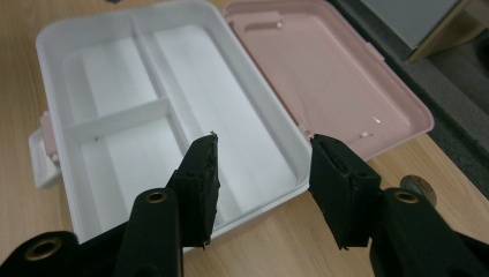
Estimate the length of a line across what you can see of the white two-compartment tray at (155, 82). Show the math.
True size ≈ 15.5 cm
Edges: (56, 144), (277, 100)
Apparent size = sqrt((277 - 56)^2 + (144 - 100)^2) = 225 px
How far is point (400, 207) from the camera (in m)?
0.063
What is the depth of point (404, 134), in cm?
25.5
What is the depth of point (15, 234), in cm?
24.6
